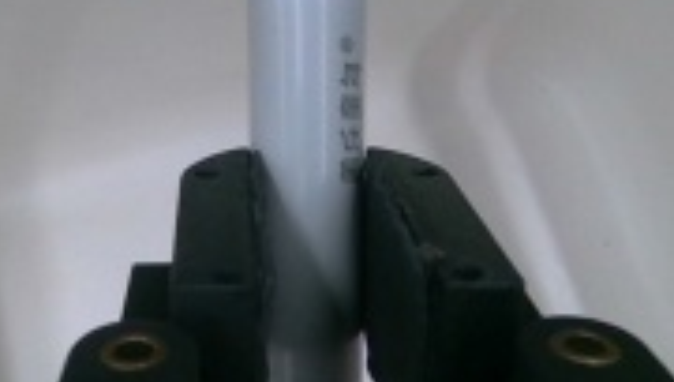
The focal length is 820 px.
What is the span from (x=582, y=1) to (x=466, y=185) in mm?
66

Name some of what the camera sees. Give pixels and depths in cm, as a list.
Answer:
- marker (301, 136): 10.1 cm

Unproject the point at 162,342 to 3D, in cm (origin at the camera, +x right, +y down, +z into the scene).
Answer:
(-1.6, 1.4, 7.2)

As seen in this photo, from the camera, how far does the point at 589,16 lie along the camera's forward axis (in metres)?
0.244

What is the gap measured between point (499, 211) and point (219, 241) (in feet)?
0.636

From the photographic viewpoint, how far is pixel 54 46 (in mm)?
210

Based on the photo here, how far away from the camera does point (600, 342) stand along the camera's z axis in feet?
0.251

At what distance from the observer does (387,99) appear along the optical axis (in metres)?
0.275

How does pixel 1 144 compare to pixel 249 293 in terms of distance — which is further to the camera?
pixel 1 144

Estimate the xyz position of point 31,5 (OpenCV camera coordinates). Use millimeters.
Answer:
(-75, -46, 192)

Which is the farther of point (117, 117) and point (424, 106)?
point (424, 106)

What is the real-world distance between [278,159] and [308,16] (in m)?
0.018

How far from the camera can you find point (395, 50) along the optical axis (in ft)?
0.871

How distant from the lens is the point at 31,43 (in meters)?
0.205

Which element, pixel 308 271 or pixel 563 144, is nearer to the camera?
pixel 308 271

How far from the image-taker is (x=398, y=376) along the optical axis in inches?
3.42

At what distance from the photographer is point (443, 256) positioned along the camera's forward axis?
0.082 m
